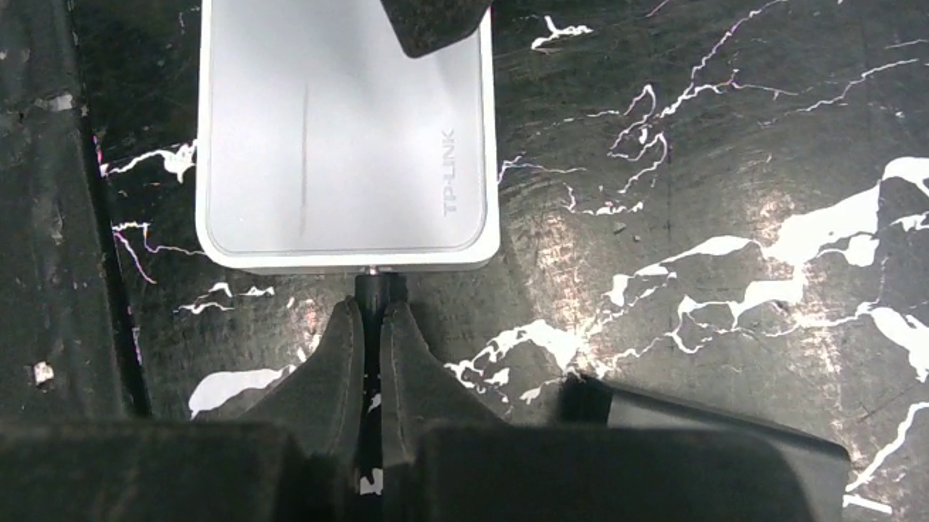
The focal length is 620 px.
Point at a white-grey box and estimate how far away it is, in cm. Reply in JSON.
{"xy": [348, 117], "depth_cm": 14.1}
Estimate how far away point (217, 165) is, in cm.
14.2
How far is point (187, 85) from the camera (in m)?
0.173
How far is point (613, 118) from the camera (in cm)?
16.0
